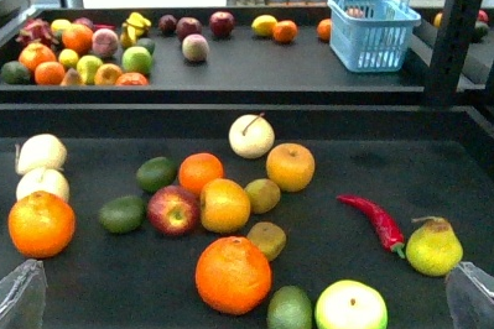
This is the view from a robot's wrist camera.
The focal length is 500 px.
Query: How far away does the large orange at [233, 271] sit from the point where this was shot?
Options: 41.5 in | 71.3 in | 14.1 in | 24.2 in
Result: 24.2 in
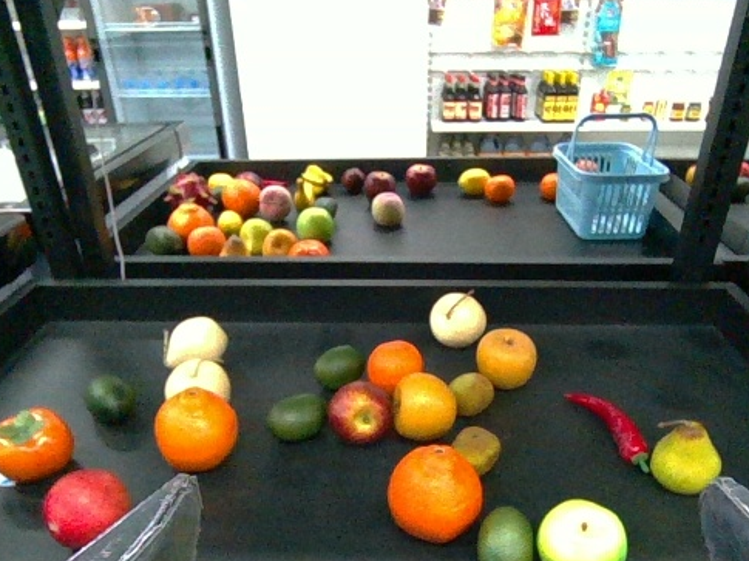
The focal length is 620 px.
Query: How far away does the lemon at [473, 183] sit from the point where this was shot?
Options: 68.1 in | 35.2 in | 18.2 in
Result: 68.1 in
